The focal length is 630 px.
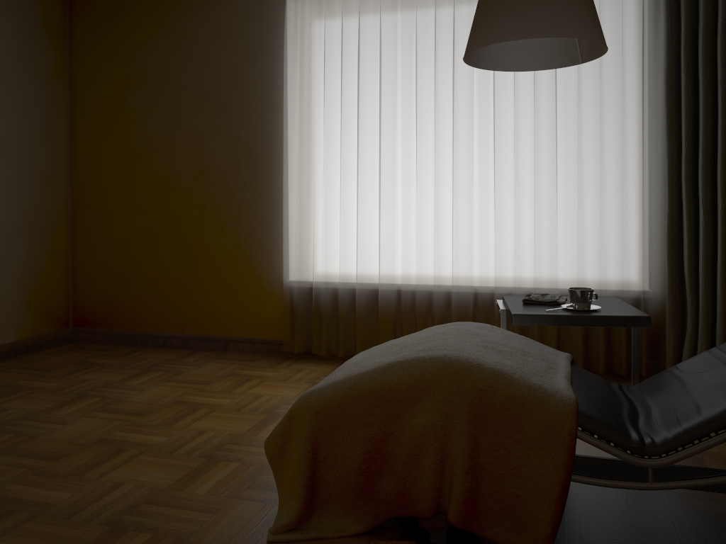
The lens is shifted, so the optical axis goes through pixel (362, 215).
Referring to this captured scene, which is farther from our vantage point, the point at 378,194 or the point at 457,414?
the point at 378,194

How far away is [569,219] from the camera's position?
3382 mm

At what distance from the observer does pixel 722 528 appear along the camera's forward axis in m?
1.79

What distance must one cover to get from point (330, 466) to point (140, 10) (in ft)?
11.6

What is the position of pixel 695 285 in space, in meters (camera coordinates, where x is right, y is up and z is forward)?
(1.60, -0.34, 3.02)

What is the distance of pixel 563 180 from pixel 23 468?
2.79 m

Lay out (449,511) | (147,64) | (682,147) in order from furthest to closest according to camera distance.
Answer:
1. (147,64)
2. (682,147)
3. (449,511)

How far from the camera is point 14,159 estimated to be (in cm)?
399

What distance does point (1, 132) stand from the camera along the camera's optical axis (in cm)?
389

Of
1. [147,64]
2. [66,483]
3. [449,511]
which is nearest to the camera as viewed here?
[449,511]

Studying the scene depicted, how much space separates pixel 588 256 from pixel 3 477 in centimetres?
280

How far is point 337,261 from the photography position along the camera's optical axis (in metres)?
3.78

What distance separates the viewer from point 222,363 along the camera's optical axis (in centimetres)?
375

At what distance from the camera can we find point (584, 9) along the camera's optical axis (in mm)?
1862

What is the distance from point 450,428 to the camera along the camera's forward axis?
5.52ft

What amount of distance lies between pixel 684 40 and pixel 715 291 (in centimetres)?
121

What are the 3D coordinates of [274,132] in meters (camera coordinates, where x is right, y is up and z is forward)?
(-0.56, 0.53, 3.96)

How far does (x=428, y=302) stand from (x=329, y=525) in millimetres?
1923

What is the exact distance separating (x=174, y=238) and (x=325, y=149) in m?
1.25

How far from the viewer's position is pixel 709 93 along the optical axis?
291 centimetres

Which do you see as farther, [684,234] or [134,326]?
[134,326]

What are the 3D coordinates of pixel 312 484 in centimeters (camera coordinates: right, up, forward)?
(-15, -77, 179)

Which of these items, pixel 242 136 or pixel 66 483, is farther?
pixel 242 136
